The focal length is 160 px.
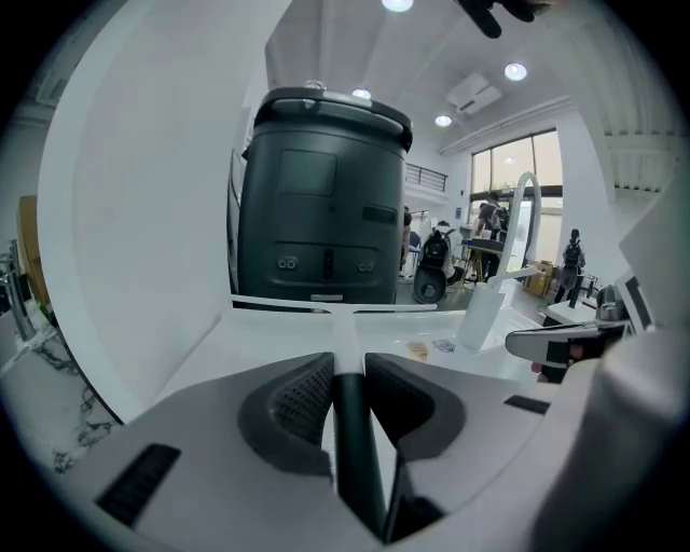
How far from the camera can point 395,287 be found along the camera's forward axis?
0.561m

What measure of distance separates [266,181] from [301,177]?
0.093 meters

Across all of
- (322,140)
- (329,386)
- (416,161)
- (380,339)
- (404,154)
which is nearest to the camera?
(329,386)

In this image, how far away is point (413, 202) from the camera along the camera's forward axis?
5.364m

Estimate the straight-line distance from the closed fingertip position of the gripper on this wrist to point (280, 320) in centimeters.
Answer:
18.4

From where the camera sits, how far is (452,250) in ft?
5.073

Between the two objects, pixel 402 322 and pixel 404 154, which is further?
pixel 404 154

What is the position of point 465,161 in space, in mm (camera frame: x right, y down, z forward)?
(4199, -4042, 4347)

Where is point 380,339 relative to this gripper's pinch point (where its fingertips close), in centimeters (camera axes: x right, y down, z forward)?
(4.6, 5.2, 14.4)

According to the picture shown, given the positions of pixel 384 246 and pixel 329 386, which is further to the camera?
pixel 384 246

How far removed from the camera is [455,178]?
4.745 meters

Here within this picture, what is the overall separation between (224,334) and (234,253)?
2.056 ft

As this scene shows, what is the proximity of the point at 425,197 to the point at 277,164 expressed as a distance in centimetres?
624.1

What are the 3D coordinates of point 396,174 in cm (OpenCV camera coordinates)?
(15.4, -31.5, 45.3)

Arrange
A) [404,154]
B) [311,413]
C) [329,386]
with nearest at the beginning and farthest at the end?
[311,413], [329,386], [404,154]

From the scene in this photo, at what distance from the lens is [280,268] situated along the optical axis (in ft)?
1.433

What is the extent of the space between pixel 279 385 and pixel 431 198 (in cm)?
668.8

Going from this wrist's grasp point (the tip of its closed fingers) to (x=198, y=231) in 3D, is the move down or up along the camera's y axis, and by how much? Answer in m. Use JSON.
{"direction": "up", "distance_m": 0.113}

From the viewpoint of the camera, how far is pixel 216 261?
22.3 cm

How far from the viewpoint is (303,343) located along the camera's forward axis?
0.220 metres

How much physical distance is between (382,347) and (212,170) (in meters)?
0.373

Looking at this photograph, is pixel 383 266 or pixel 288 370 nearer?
pixel 288 370

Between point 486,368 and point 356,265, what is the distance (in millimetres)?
394

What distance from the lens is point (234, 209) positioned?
0.669 meters

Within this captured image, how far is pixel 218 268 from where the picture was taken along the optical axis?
23.2 centimetres

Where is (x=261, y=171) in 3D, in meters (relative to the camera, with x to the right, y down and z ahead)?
(-0.228, -0.275, 0.365)

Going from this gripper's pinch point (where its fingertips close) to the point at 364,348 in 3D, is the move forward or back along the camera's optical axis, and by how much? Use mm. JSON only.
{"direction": "forward", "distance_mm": 121}
